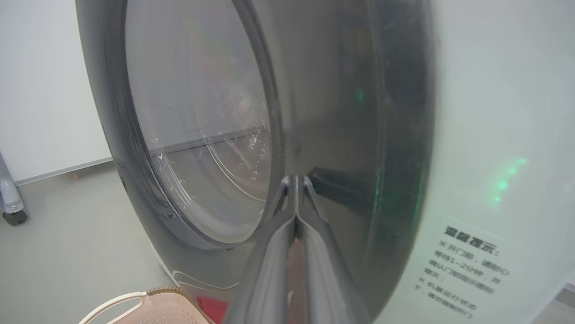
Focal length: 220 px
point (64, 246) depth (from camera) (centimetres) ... 65.3
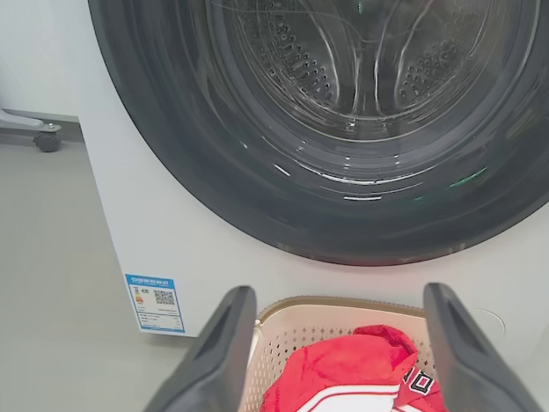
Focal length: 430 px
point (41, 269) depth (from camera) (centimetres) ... 67.5
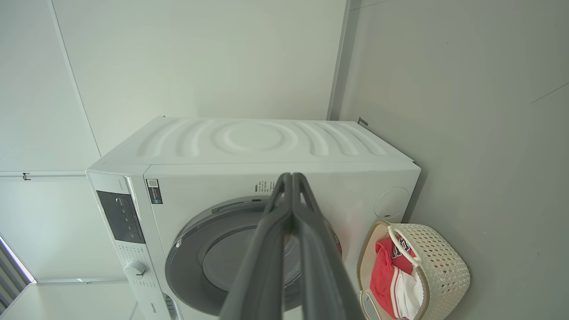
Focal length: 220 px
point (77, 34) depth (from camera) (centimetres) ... 80.9
